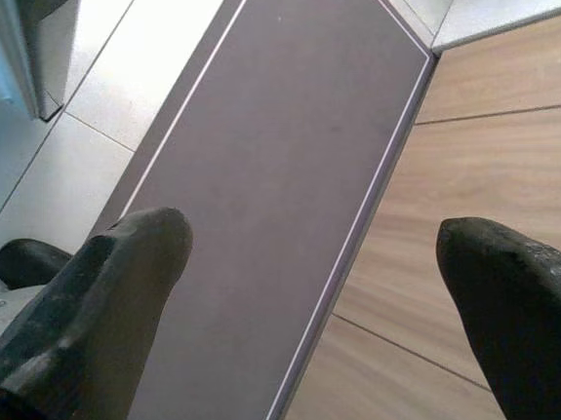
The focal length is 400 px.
- depth to the long grey mat near (289, 169) (centimeters): 77.4
- the spot at (406, 51) depth (centimeters): 96.3
- the spot at (448, 23) compared to the spot at (162, 81), nearer: spot at (162, 81)
- Euclidean the long grey mat near (289, 169)–the spot at (162, 81) (centimeters): 28.3
- the spot at (348, 102) distance from viewpoint (centimeters): 86.1
- the spot at (224, 304) distance from the spot at (406, 51) (centimeters): 73.3
- lens-to-spot at (224, 304) distance (centimeters): 71.0
